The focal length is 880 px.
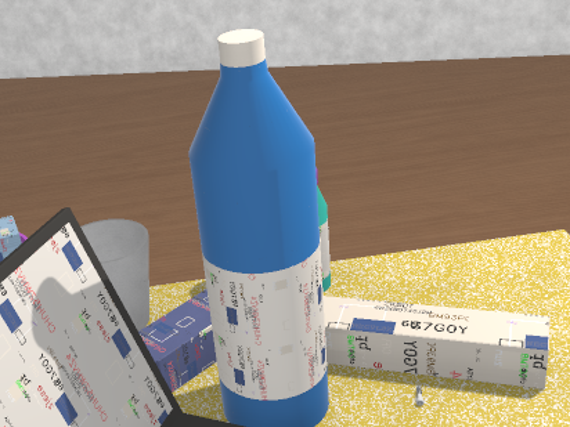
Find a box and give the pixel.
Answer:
(437, 340)

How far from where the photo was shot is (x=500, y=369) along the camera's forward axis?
2.386ft

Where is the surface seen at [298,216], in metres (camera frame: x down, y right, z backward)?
(0.002, 0.009, -0.609)

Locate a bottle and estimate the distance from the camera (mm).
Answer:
[260,245], 606 mm

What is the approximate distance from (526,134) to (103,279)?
2.42 m

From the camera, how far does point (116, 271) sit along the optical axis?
778mm

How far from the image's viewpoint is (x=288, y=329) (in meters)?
0.64

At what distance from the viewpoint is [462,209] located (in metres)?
2.49

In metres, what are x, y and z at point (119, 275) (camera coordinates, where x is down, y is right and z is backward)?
(0.056, -0.149, -0.782)

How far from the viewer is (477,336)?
727 mm

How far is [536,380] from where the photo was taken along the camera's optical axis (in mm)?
723

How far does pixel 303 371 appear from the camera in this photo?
668 mm

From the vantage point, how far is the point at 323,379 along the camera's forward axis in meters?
0.69
